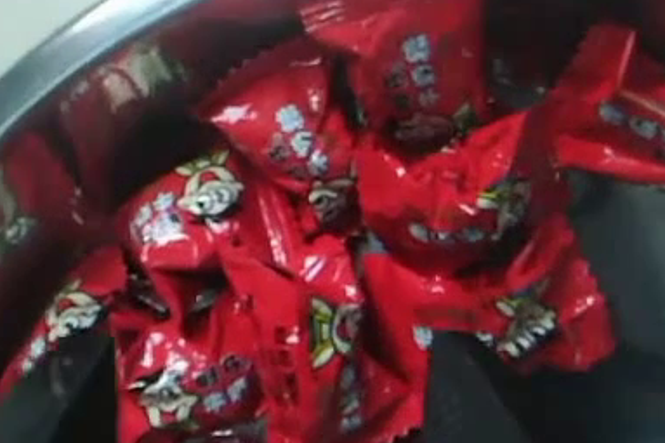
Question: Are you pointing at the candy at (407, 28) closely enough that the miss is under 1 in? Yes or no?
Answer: No.

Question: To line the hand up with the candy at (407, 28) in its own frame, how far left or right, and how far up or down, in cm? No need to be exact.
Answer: 2 cm right, 4 cm up.

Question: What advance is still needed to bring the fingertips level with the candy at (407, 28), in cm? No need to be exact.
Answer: 3 cm.

